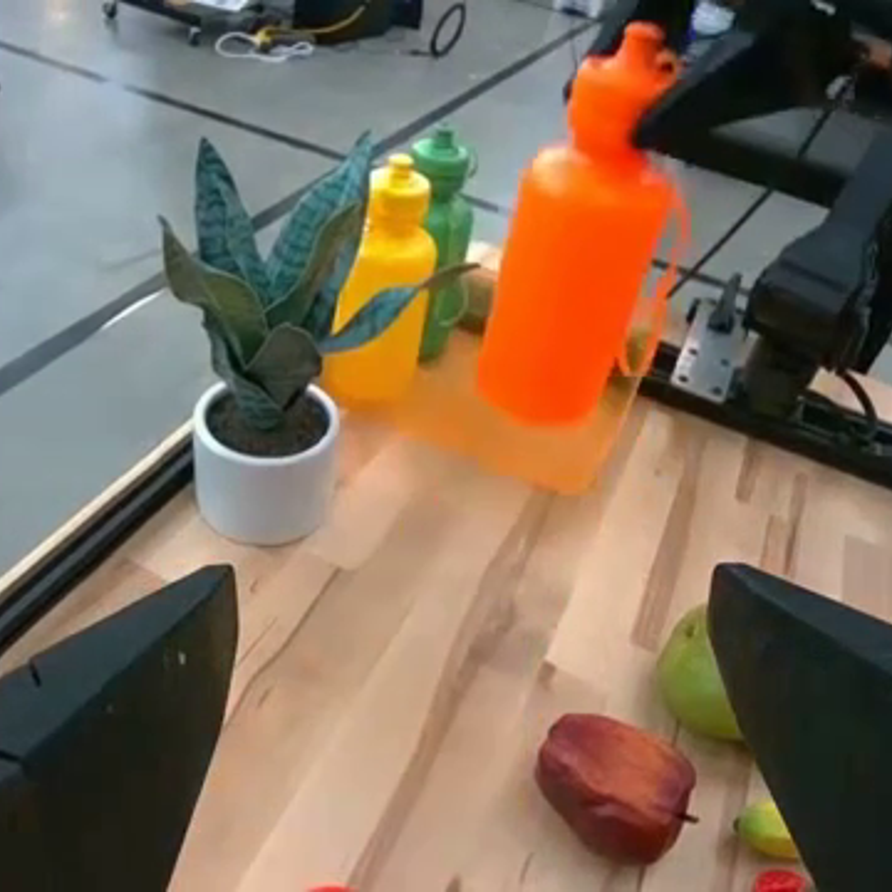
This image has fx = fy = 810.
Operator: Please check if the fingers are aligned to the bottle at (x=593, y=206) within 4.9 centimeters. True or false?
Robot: False
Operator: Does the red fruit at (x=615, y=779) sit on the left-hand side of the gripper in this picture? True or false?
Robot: False
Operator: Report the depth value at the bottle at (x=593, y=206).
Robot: Depth: 35.6 centimeters.
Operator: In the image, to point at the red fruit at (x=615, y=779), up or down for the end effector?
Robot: Down, in its own frame.
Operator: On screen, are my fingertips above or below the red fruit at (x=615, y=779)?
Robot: The fingertips appear above the red fruit at (x=615, y=779) in the shot.
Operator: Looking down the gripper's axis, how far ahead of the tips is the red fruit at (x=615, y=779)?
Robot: That'd be 21.4 centimeters.
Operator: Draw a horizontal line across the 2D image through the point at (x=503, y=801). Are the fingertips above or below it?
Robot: The fingertips appear above the point at (x=503, y=801) in the 2D image.
